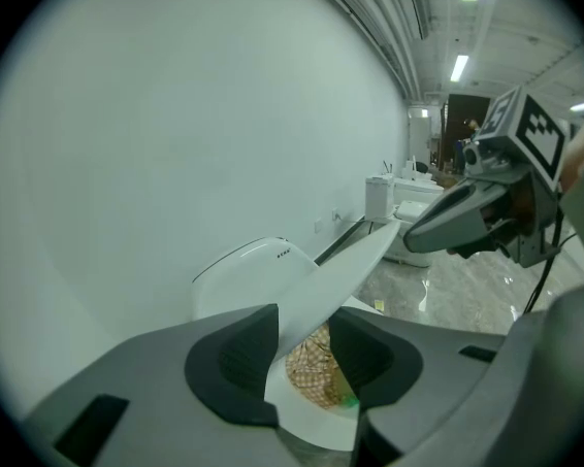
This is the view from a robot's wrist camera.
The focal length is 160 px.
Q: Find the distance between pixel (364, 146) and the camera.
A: 1354 mm
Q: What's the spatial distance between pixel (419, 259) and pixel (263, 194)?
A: 1155 mm
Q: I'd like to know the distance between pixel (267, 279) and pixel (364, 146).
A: 1584 mm
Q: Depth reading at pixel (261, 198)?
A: 707 mm
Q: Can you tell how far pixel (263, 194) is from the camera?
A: 709 mm
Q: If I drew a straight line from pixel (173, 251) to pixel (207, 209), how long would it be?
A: 195 mm
